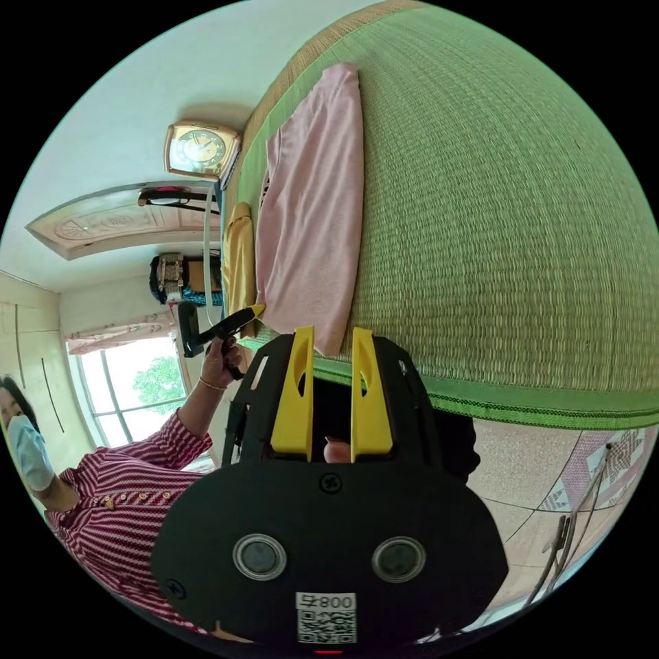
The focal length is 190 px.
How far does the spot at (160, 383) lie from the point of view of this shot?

103.5 inches.

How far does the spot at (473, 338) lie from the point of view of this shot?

5.8 inches.

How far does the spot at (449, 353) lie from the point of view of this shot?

6.6 inches.

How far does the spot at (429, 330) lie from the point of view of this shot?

7.2 inches.

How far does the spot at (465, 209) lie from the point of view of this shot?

5.2 inches.

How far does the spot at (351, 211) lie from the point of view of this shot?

9.2 inches.

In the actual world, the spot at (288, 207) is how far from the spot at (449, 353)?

15.9 inches.

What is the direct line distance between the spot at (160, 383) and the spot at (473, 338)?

163.2 inches.

